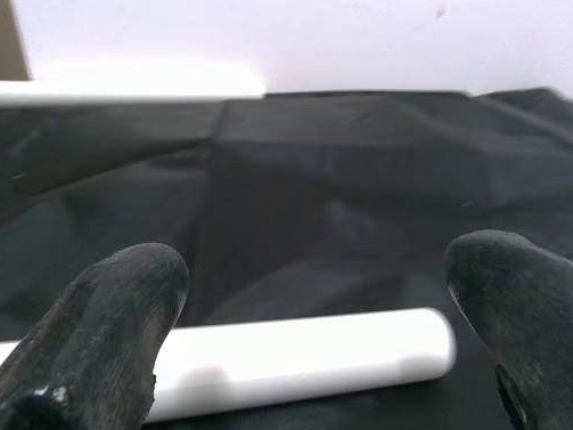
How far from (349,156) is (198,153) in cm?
12.5

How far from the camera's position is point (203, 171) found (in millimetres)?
348

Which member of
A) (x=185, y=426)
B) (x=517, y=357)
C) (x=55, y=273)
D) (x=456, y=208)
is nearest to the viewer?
(x=517, y=357)

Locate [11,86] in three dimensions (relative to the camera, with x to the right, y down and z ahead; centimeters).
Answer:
(-31.7, -14.8, 52.1)

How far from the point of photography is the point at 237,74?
1.768 feet

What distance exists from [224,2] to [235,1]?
12 mm

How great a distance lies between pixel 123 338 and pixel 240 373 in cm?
8.8

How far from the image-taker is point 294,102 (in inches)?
20.99

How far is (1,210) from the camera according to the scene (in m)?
0.284

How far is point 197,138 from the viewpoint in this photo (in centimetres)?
41.8

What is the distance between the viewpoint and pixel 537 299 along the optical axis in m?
0.073

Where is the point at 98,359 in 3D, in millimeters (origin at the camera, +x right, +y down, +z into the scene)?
(-26, 20, 62)

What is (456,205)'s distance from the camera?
303 mm

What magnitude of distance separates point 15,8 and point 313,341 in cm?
54.0

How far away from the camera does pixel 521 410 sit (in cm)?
7.8

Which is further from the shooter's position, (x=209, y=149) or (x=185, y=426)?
(x=209, y=149)

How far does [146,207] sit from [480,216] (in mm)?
210

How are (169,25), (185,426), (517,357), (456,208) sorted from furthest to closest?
1. (169,25)
2. (456,208)
3. (185,426)
4. (517,357)

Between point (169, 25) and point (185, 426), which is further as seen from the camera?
point (169, 25)

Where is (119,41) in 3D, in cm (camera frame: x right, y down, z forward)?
(-19.1, -19.7, 51.7)

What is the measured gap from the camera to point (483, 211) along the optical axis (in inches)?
11.63

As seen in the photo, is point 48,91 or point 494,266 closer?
point 494,266

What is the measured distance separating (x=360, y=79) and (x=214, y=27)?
0.182 metres
